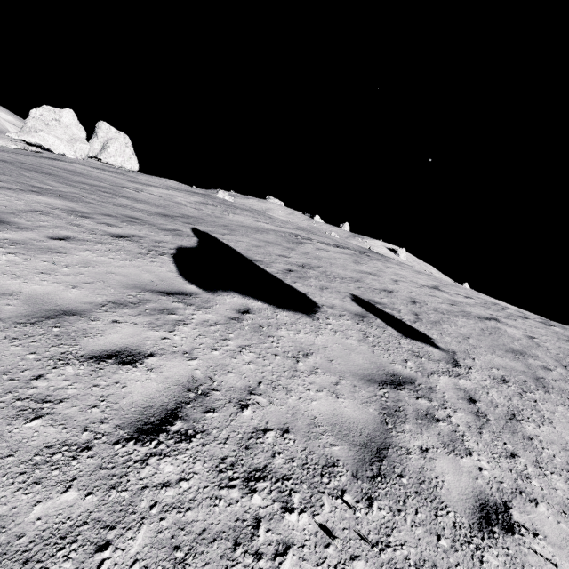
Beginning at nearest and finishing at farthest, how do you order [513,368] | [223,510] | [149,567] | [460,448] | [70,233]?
[149,567] < [223,510] < [460,448] < [70,233] < [513,368]

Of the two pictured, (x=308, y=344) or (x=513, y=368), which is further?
(x=513, y=368)

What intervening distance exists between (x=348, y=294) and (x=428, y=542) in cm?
645

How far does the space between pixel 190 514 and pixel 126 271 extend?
4435 mm

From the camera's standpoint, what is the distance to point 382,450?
3096 millimetres

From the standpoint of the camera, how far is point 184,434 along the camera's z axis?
256 cm

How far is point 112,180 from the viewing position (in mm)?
16531

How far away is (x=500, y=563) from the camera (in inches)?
91.7

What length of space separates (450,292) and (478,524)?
44.5 ft

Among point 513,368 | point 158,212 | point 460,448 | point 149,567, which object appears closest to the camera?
point 149,567

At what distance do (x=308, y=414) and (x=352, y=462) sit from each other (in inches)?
25.9

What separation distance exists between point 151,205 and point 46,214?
6119 millimetres

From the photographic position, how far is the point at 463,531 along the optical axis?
8.18 feet

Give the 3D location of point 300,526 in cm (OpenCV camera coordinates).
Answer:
(12, 182, 213)

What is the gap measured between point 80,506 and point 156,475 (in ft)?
1.56

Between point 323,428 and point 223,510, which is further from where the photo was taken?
point 323,428

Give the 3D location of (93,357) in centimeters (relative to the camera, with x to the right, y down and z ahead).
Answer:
(-206, 79, 308)

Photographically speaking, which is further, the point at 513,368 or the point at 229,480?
the point at 513,368

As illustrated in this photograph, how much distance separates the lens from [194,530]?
6.28ft

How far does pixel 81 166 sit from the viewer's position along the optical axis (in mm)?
21469

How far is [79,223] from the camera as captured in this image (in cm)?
702

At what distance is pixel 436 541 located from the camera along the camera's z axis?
2334mm

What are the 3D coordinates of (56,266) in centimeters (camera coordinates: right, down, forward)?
(-376, -30, 469)
